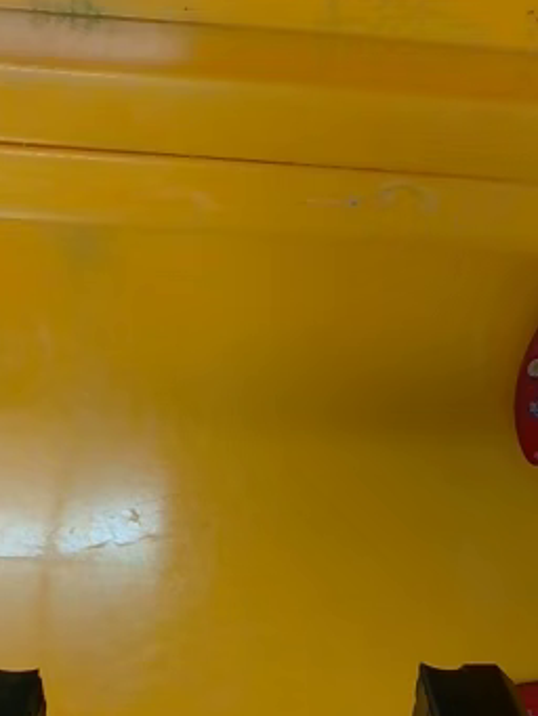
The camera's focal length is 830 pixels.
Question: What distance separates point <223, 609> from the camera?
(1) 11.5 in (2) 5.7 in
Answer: (1)

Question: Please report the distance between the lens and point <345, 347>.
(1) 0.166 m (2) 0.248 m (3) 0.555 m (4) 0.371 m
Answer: (2)

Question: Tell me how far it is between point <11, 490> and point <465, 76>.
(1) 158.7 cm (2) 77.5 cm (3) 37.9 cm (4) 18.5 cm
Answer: (4)

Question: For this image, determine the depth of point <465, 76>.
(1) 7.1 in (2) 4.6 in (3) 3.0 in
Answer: (1)

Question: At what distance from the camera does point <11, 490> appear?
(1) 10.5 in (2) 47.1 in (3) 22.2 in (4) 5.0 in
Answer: (1)

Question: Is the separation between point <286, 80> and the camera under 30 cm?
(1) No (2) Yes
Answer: (2)

